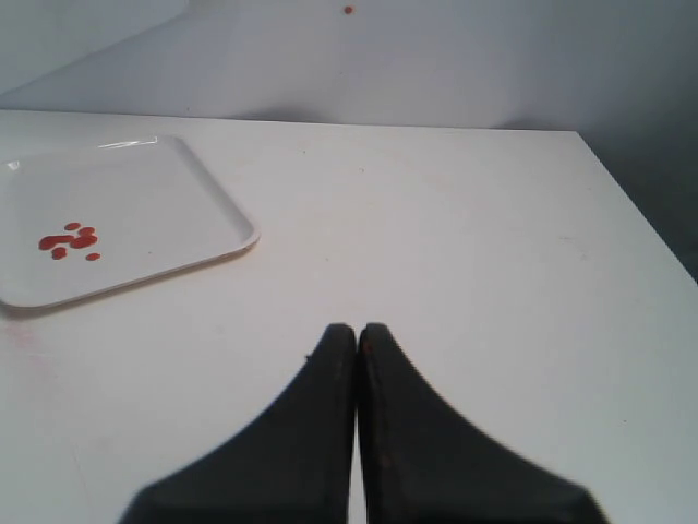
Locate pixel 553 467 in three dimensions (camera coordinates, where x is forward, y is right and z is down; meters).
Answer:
(0.294, 0.111, 0.123)

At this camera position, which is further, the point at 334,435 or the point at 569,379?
the point at 569,379

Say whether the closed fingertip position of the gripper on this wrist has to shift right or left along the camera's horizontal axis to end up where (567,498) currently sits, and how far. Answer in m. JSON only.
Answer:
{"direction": "right", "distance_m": 0.020}

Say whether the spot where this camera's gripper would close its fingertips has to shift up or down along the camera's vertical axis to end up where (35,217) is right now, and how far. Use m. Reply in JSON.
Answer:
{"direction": "up", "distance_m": 0.054}

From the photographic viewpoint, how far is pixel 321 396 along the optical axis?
0.084 meters

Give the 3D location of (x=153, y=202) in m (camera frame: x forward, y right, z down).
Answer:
(0.511, -0.185, -0.036)

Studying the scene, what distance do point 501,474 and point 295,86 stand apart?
0.663 m

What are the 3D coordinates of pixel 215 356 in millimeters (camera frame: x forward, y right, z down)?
(351, -87, 76)

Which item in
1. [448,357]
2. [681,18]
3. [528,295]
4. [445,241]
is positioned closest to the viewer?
[448,357]

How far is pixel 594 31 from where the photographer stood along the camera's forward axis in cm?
63.1

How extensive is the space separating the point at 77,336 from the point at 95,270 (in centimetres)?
7.5

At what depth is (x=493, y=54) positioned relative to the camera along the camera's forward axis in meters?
0.651

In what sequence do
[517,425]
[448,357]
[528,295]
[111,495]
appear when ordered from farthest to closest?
[528,295] → [448,357] → [517,425] → [111,495]

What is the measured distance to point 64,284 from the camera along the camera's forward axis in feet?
1.331

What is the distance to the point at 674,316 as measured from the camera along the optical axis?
406mm

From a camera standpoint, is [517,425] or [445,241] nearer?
[517,425]

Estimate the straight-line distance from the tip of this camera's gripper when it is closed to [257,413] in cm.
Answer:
21.3

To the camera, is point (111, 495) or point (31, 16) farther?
point (31, 16)

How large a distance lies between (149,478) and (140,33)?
1.744 ft

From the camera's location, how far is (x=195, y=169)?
0.566 meters

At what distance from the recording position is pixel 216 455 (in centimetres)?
6.6

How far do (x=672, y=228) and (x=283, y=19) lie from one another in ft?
1.989

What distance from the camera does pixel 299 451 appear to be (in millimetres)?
67

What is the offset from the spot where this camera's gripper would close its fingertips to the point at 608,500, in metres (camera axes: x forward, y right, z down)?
(0.160, 0.132, 0.100)

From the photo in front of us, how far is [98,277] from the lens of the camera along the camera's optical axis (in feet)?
1.356

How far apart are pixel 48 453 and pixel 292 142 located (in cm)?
43.5

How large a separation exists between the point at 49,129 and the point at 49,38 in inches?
4.17
